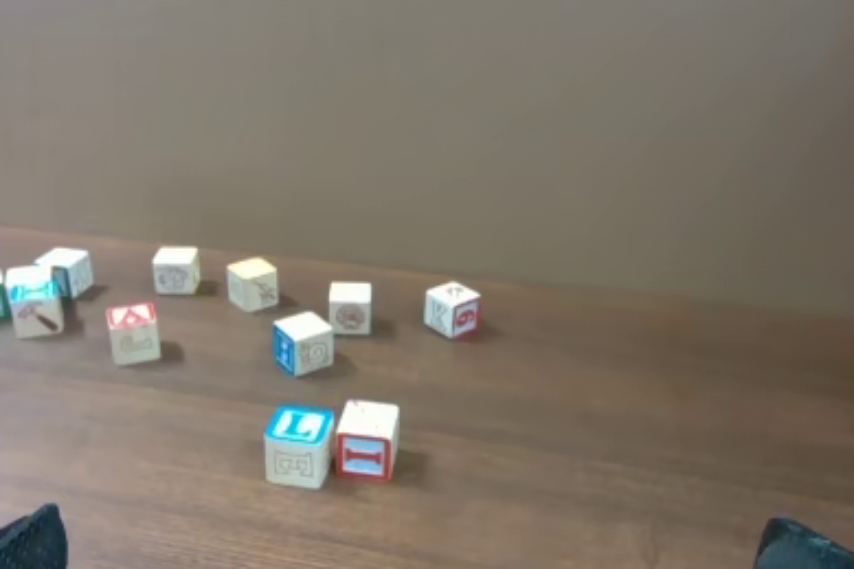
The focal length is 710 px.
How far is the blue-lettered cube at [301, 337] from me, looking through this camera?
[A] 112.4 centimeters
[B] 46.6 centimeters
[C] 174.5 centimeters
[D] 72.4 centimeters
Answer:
B
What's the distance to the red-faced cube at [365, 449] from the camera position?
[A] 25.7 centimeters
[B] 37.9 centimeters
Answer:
B
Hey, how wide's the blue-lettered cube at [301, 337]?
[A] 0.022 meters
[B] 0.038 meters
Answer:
B
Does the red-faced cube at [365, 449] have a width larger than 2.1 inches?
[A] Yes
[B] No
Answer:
B
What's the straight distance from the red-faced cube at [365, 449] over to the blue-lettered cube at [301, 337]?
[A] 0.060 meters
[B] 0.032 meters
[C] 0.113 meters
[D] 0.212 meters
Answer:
C
